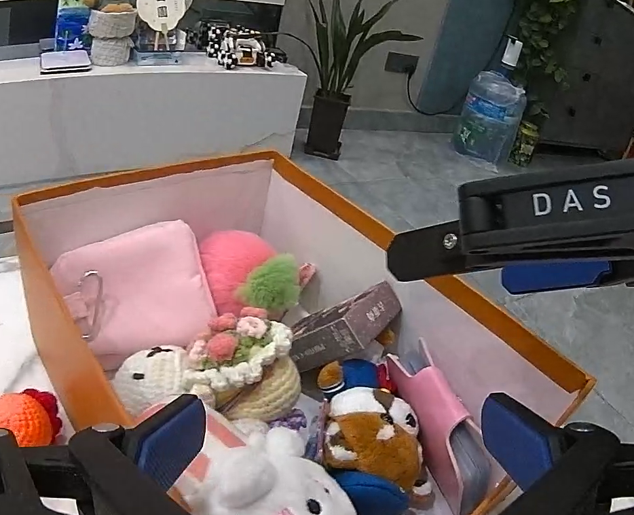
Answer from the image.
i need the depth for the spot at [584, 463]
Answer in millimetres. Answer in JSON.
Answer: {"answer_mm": 78}
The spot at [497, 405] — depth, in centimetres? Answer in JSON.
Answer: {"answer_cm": 12.2}
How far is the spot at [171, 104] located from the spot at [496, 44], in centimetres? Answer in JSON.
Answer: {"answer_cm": 166.7}
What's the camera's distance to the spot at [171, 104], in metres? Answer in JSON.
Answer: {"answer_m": 1.396}
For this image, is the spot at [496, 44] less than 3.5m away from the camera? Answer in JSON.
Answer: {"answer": true}
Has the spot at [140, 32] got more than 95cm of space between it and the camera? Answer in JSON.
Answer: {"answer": true}
